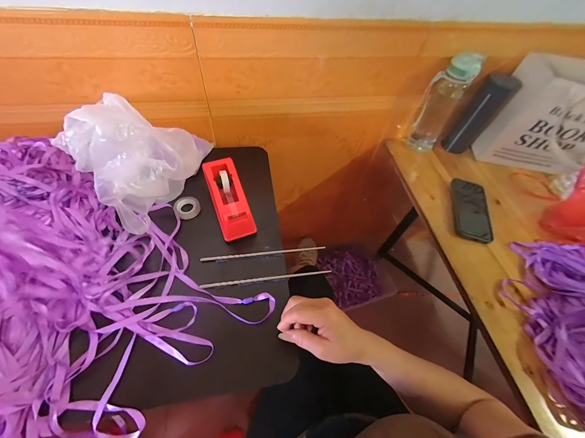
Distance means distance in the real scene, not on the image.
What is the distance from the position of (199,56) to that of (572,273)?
2.679 ft

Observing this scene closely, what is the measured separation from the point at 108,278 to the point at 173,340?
0.153 m

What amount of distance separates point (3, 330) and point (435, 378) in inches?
23.20

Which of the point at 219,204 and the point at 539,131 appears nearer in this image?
the point at 219,204

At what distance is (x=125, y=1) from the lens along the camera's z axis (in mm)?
432

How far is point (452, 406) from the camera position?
33.6 cm

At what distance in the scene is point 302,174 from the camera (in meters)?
0.737

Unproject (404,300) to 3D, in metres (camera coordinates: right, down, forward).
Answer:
(0.581, 0.422, 1.299)

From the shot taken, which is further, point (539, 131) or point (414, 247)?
point (414, 247)

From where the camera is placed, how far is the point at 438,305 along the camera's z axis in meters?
1.191

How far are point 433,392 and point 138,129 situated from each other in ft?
1.840

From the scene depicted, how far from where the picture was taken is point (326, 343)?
32.5cm

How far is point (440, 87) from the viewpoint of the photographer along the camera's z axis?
0.580 m

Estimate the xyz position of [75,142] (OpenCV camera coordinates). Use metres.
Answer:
(-0.304, -0.108, 0.351)

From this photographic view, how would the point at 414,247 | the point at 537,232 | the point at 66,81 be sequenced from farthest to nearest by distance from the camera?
the point at 414,247 → the point at 537,232 → the point at 66,81

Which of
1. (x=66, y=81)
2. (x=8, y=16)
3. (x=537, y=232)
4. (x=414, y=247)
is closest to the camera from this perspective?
(x=8, y=16)

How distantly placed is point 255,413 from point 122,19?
0.710m

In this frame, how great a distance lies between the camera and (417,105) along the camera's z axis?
0.647 m

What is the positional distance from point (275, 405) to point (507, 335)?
1.408 feet

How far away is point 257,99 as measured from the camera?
56.0 centimetres

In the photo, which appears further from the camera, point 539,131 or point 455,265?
point 539,131

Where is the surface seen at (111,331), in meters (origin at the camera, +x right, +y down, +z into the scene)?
(-0.262, 0.163, 0.362)

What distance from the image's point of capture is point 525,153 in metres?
0.640
